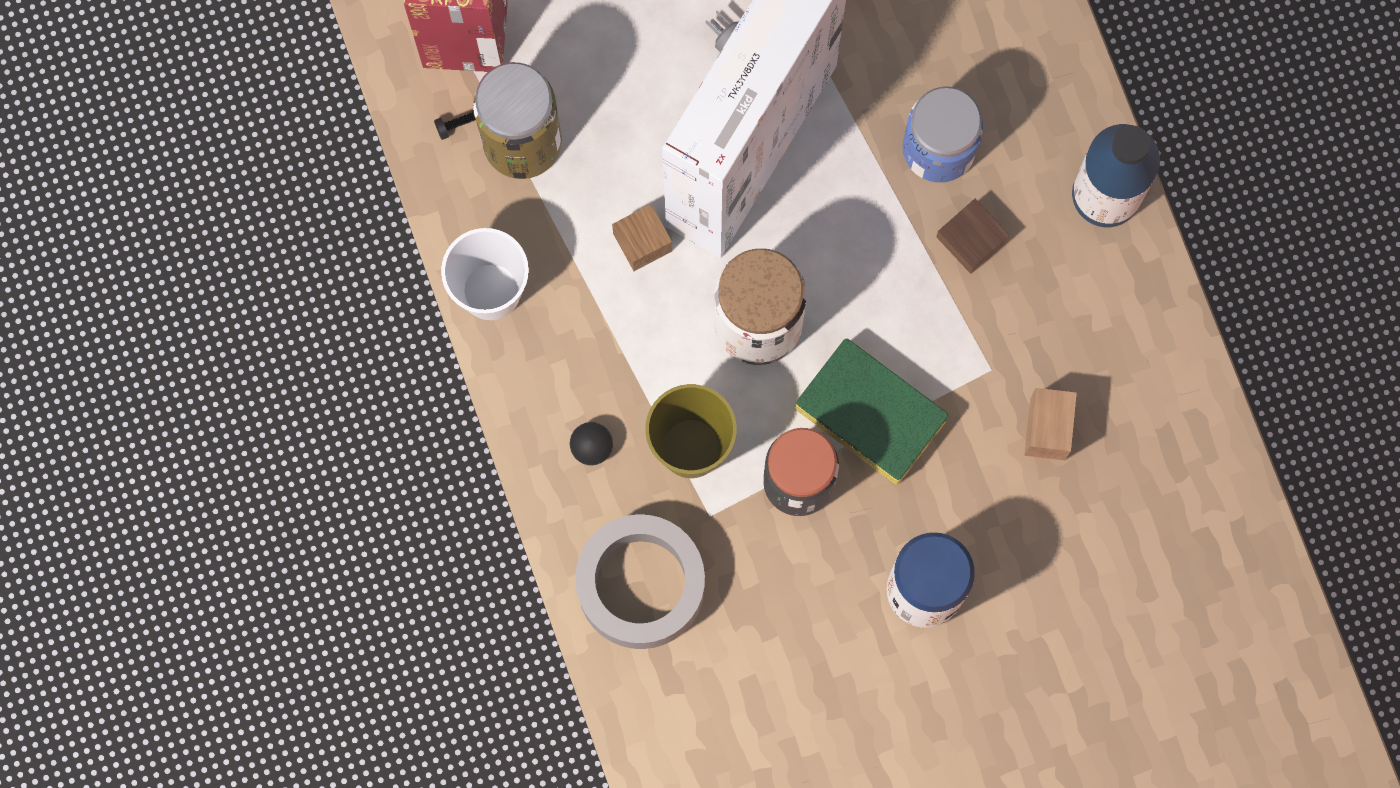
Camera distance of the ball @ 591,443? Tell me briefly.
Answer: Looks like 9.3 ft.
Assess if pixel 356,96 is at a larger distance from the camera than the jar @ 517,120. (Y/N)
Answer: Y
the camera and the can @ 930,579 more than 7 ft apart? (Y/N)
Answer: Y
